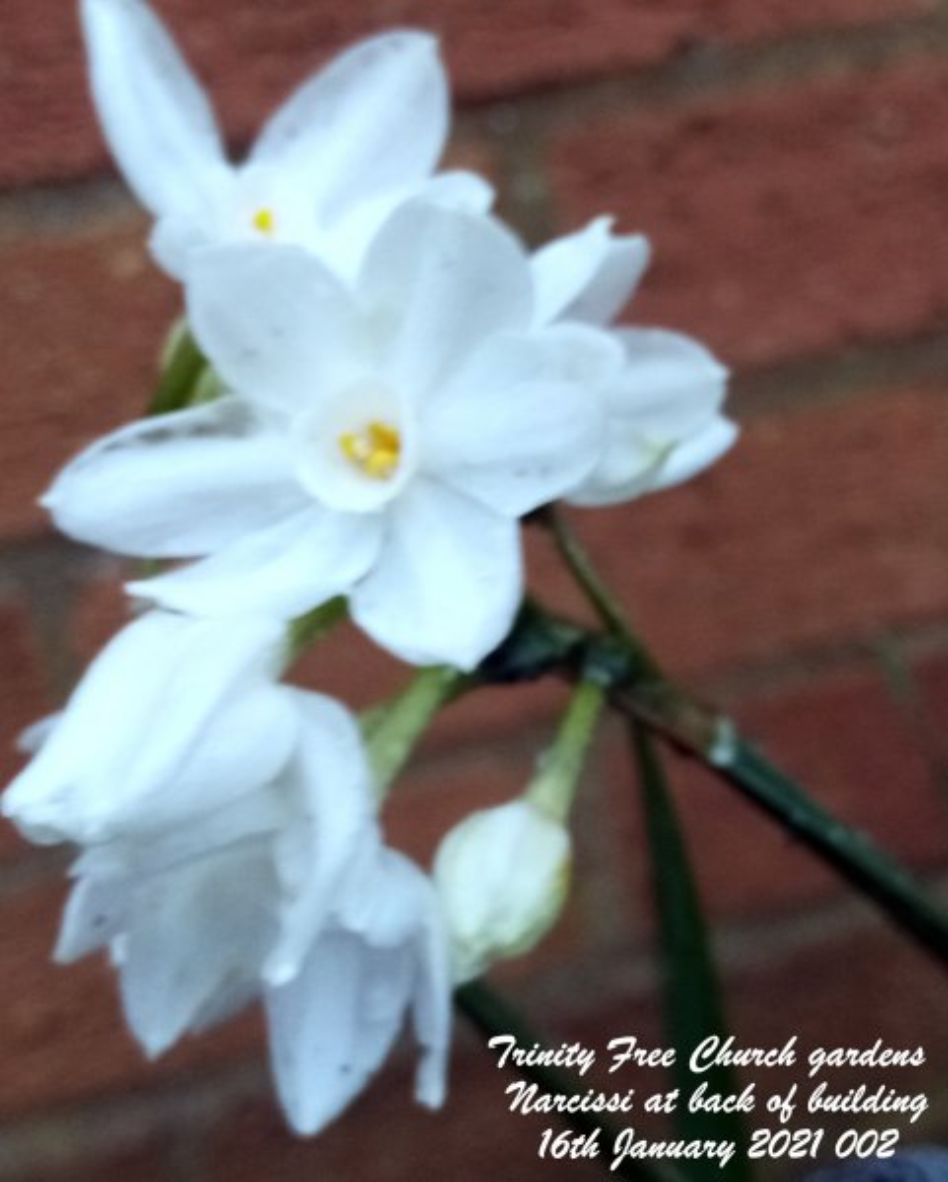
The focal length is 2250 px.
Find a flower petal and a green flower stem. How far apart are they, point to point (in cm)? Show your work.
Flower petal: pixel (324, 828), depth ≈ 13.8 cm
Green flower stem: pixel (568, 753), depth ≈ 16.2 cm
Difference across the image ≈ 1.6 cm
Depth difference = 16.2 − 13.8 = 2.4 cm
Total distance = √(difference across the image² + depth difference²) = √(1.6² + 2.4²) = 2.9 cm
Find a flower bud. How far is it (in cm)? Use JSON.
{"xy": [501, 883], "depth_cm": 15.2}
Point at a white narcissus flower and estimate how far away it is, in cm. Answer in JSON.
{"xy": [359, 440], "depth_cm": 15.2}
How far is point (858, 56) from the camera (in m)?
0.235
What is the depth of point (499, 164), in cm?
23.2
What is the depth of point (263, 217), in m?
0.161
